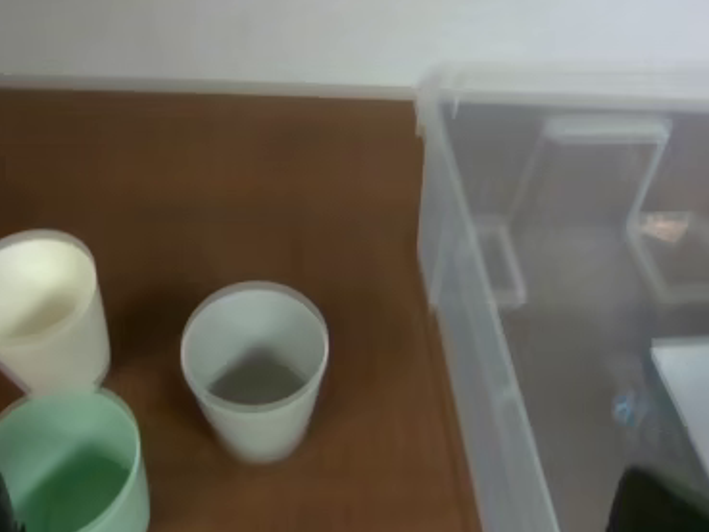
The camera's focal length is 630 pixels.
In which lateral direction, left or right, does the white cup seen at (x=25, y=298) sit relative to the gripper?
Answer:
left
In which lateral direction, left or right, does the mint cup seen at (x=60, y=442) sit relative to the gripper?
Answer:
left
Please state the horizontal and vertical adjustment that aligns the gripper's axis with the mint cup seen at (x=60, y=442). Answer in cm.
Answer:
13.8 to the left / 14.9 down
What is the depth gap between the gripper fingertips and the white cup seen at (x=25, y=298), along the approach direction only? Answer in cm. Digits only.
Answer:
27.0
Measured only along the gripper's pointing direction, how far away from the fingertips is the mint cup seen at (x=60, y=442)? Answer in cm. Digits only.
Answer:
18.7
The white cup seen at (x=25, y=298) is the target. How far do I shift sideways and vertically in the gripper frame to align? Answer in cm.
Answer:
18.3 to the left / 10.7 down
